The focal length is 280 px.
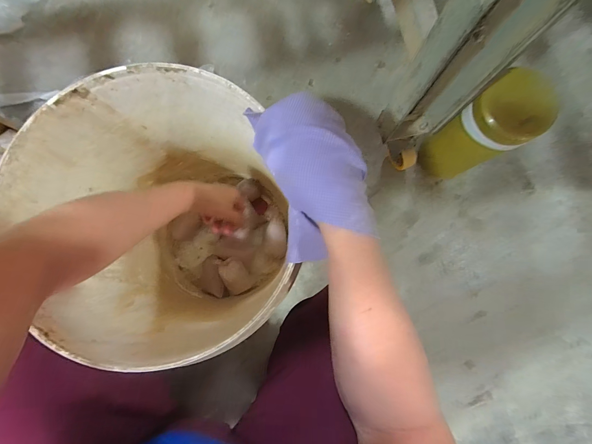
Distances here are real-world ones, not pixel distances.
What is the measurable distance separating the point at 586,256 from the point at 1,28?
145.6 centimetres

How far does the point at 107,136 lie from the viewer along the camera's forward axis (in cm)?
35.7

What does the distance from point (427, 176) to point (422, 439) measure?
53.8cm

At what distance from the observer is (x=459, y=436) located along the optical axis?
0.58 m

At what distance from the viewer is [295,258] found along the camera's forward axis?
0.861 ft

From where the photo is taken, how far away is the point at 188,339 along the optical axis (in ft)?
1.13

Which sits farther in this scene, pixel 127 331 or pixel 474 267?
pixel 474 267

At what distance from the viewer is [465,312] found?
23.93 inches

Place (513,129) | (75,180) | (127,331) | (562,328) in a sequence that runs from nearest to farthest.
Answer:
(127,331) < (75,180) < (513,129) < (562,328)

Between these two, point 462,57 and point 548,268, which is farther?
point 548,268

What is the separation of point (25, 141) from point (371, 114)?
0.62m

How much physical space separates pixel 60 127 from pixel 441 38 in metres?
0.44

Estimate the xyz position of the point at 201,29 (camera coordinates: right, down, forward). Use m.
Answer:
(-0.236, -0.481, 0.688)

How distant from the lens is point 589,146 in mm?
631

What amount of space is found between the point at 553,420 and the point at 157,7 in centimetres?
131.7

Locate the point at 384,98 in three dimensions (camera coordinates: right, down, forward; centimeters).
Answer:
(21.4, -29.8, 66.4)

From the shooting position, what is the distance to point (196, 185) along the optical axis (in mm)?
393

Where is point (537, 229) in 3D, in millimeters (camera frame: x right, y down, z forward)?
(546, 16, 622)

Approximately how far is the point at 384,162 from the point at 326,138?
17.94 inches

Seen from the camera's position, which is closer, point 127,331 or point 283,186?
point 283,186

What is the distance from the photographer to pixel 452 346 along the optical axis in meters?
0.61

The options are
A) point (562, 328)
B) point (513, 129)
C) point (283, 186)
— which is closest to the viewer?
point (283, 186)

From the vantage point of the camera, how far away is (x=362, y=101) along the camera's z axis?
2.187ft
